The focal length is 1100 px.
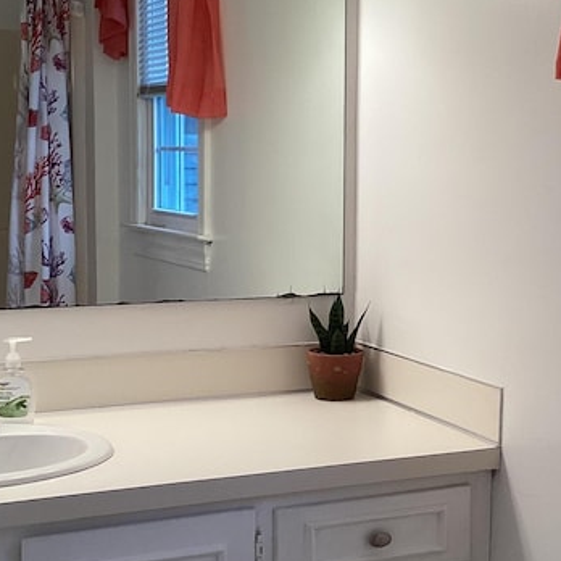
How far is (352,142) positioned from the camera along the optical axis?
231cm

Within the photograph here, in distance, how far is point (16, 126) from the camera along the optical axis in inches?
80.1

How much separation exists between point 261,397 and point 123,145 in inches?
22.6

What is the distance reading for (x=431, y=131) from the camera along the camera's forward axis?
2.01 meters

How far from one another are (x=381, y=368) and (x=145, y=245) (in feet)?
1.75

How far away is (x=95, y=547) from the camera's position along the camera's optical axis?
1612 mm

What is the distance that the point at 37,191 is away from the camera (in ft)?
6.77

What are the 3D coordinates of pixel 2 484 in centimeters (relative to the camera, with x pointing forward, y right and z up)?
(162, -40, -30)

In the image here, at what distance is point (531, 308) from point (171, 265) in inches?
30.4

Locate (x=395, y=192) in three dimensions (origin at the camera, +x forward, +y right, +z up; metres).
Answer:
(2.15, 0.23, 0.17)

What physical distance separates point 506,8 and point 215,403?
943 mm

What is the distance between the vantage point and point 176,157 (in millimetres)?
2162

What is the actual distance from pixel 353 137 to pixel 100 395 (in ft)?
2.44

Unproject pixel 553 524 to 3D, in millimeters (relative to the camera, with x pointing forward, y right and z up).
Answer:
(1683, 425, -380)

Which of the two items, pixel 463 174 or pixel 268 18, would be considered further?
pixel 268 18

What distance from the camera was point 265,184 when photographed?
2259 millimetres

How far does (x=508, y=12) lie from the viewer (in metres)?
1.76

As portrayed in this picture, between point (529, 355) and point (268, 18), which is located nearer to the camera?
point (529, 355)

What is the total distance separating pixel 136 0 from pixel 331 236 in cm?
61

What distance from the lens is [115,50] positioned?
2099 millimetres
